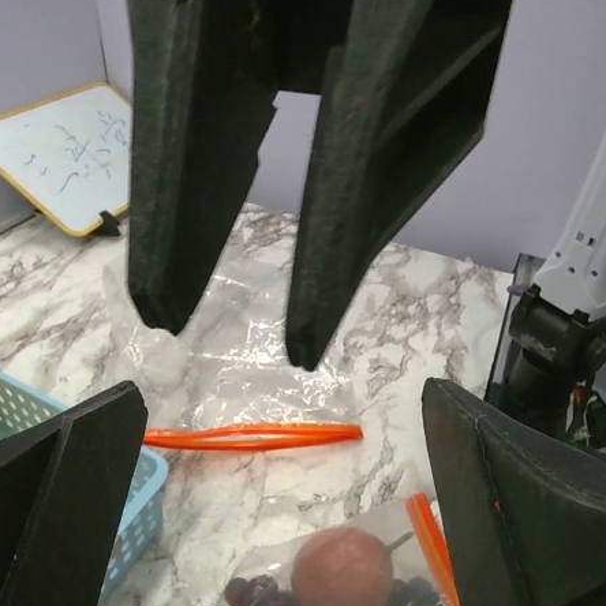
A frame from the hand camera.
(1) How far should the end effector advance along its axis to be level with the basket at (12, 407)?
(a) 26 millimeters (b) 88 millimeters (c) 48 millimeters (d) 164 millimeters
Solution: d
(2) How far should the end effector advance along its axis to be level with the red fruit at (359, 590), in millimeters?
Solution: 6 millimeters
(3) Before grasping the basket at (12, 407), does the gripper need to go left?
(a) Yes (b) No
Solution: a
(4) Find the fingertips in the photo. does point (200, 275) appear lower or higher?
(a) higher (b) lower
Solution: a
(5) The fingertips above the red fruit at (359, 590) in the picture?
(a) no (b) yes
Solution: b
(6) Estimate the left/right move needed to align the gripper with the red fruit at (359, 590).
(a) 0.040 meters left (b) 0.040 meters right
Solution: b
